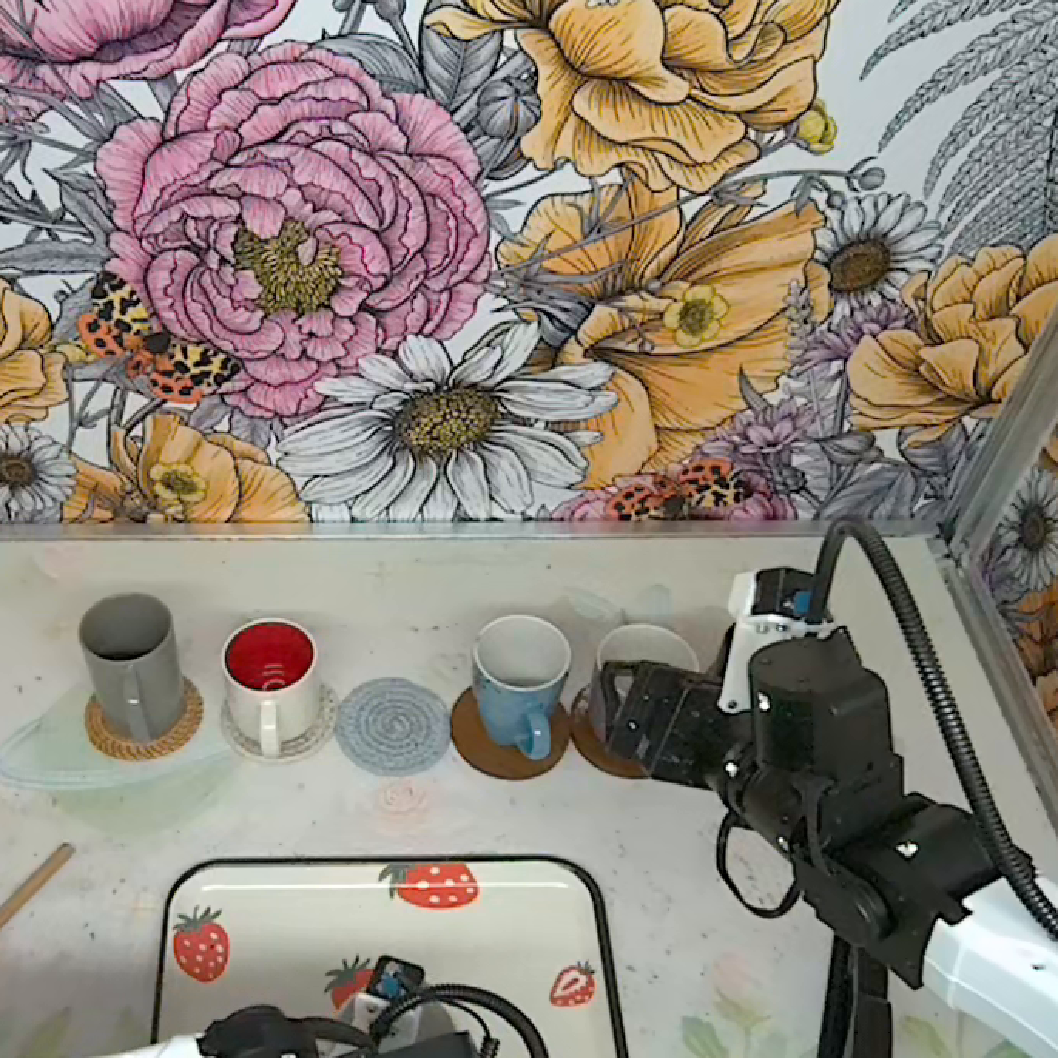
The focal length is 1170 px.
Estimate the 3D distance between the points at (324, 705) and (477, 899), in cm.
23.5
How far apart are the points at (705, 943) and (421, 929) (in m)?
0.228
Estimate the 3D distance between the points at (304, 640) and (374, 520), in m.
0.291
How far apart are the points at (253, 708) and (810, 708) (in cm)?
51.8
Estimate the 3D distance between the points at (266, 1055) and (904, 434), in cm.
98.3
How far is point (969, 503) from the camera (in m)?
1.242
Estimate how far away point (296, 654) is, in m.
1.041
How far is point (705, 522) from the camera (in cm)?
129.6
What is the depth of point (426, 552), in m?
1.263
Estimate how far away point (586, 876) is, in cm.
96.7
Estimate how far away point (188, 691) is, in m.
1.096
